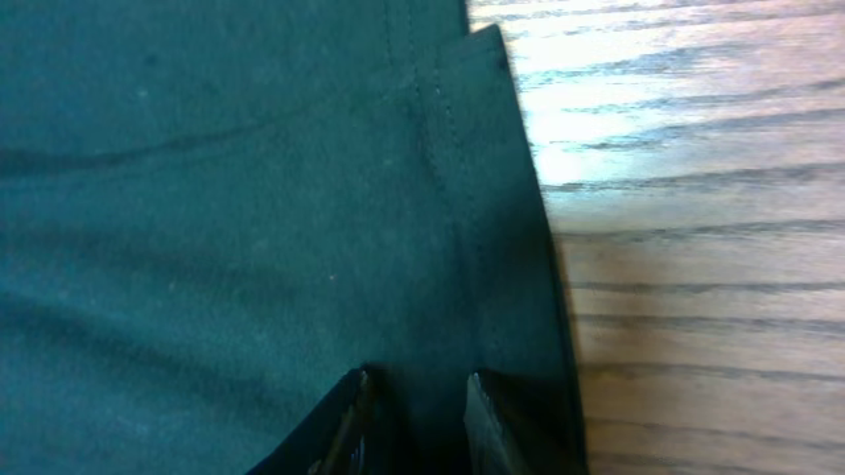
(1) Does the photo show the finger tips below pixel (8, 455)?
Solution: No.
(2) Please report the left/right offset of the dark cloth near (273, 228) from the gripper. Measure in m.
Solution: Estimate: 0.038 metres to the left.
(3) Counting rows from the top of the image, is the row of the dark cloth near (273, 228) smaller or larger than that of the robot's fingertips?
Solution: The row number is smaller for the dark cloth near (273, 228).
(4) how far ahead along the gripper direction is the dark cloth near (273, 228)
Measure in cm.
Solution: Approximately 3.1 centimetres.
